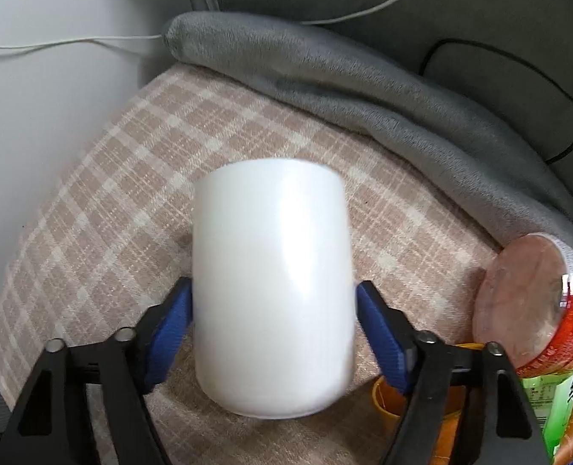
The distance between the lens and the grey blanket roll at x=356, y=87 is 6.0 in.
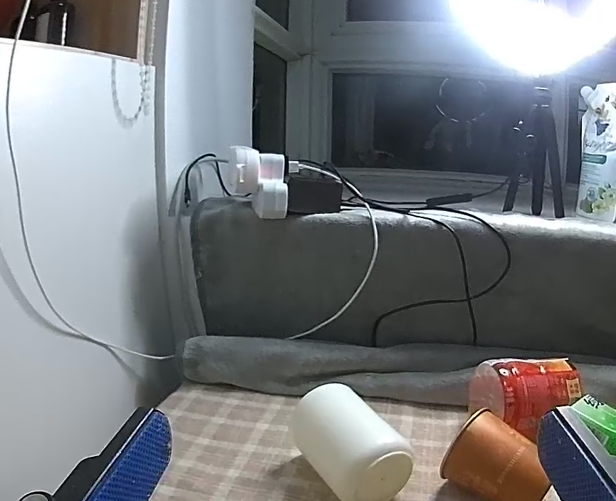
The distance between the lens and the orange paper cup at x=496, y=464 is 10.9 in.
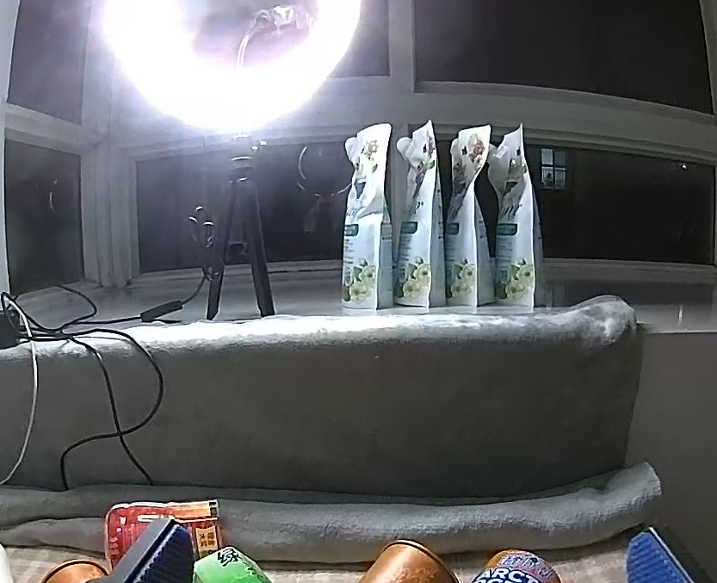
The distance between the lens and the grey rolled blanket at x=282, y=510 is 17.1 in.
